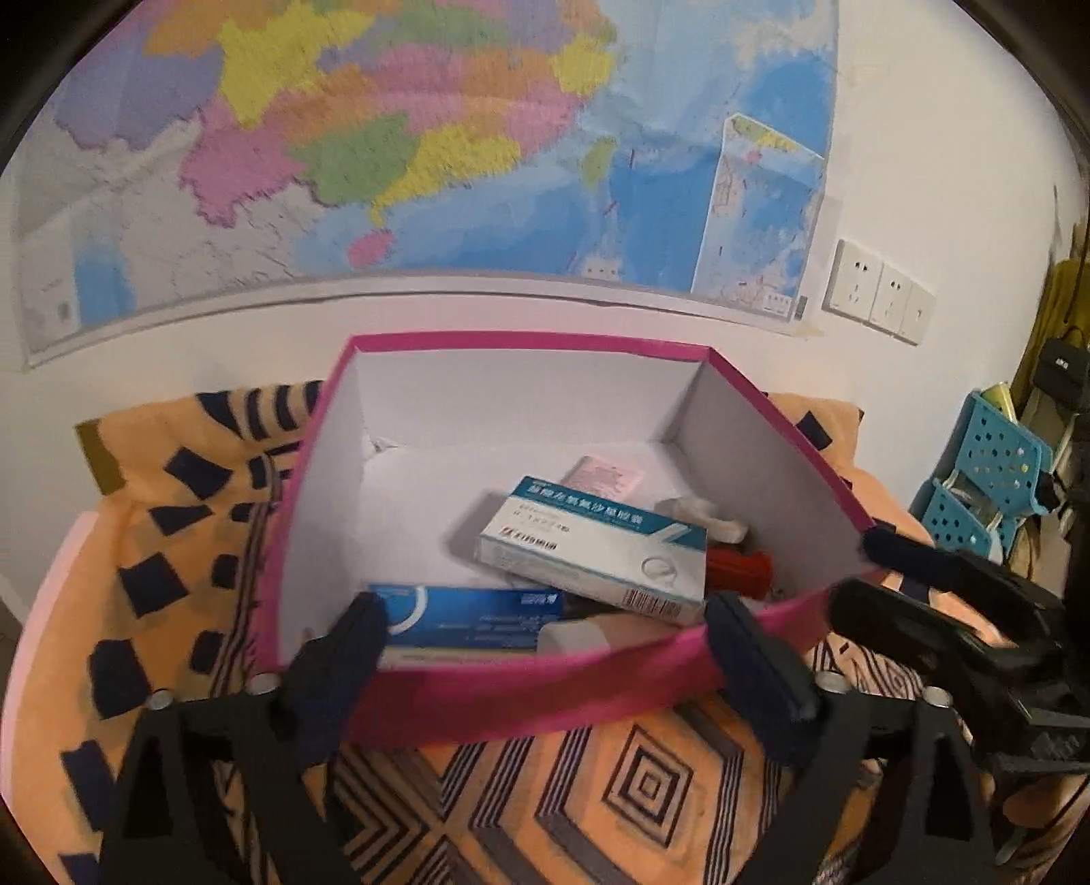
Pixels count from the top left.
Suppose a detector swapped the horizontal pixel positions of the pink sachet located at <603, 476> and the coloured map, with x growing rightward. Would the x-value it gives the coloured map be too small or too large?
too large
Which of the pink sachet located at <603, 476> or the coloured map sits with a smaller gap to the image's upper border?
the coloured map
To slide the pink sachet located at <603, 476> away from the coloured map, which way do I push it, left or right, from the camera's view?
right
